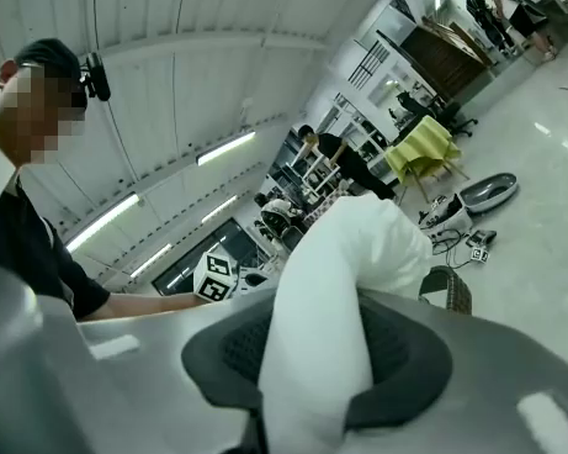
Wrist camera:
Q: How far is point (463, 146) from where the picture was taken?
A: Approx. 1.56 m
Q: In this picture, how far from the camera is point (168, 123)?
A: Approx. 2.09 m
Q: Give me the depth of point (291, 110).
A: Approx. 3.94 m
Q: Estimate how far from the lens point (333, 41) is.
A: Approx. 2.26 m
Q: Between point (168, 123) and point (221, 66), how far is it?
A: Approx. 1.01 m
Q: distance camera point (248, 49)
A: Approx. 1.81 m
Q: Point (221, 66) is how far from the camera?
A: Approx. 1.82 m
